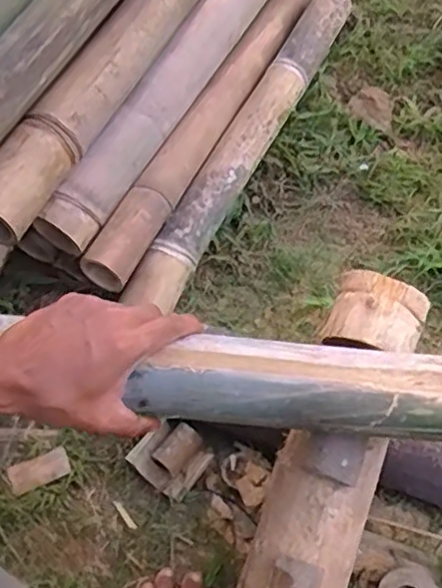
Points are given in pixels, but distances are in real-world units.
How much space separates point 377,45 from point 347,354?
667 mm

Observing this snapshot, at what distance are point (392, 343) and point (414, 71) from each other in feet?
1.858

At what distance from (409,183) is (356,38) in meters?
0.285

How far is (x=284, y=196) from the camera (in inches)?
34.33

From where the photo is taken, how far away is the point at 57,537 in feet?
2.178

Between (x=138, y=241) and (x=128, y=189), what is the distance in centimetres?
7.2

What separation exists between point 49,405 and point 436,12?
0.910 meters

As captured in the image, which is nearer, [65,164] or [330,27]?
[65,164]

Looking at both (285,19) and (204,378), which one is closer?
(204,378)

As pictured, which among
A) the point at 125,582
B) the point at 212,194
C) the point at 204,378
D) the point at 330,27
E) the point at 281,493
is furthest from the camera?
the point at 330,27

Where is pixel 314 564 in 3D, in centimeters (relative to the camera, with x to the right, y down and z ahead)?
(7.5, 21.6, 50.8)

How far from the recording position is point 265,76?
901mm

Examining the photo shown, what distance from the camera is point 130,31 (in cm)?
76.2

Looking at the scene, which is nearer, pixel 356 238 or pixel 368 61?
pixel 356 238

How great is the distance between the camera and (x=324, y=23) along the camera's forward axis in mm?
931

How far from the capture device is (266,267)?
0.821 metres

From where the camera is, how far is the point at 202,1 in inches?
33.68

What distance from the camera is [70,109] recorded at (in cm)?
68.9

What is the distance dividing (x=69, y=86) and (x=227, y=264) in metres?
0.288

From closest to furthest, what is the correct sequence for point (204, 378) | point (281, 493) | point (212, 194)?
point (204, 378) < point (281, 493) < point (212, 194)

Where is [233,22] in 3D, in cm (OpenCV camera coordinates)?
(1.8, -38.0, 88.1)

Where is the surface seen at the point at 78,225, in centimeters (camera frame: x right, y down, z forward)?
(-16.2, -7.8, 72.4)

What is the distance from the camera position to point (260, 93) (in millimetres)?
883
